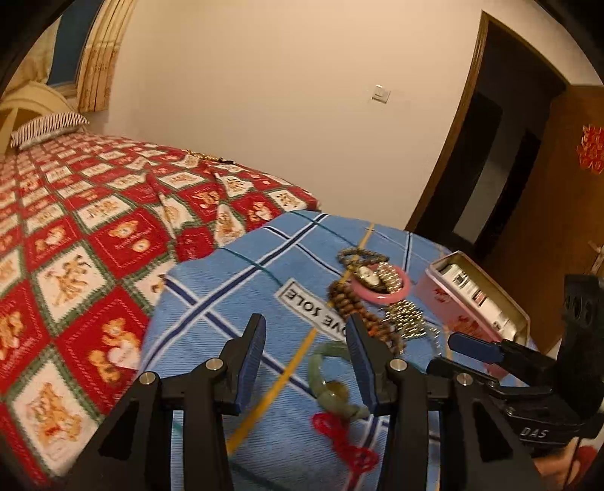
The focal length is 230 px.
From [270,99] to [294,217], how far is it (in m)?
1.25

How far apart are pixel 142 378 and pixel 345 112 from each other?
55.02 inches

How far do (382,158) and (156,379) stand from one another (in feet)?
4.53

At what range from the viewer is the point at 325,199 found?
141.3cm

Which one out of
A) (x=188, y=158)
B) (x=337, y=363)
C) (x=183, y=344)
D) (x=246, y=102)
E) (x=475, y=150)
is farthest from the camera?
(x=475, y=150)

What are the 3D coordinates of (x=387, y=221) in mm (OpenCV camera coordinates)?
(517, -245, 1368)

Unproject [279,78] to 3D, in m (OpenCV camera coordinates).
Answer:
(-0.153, -1.093, 1.079)

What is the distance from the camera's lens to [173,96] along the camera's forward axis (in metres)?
1.25

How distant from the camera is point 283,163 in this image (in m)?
1.36

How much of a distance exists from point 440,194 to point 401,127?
1.83 metres

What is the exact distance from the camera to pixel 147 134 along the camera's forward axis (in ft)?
4.81

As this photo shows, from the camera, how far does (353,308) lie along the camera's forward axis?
0.724 ft

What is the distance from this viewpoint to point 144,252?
20.9 cm

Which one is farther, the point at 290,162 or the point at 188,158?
the point at 290,162

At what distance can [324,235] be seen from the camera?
330 millimetres

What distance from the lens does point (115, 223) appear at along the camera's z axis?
8.56 inches

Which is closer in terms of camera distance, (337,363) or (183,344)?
(183,344)
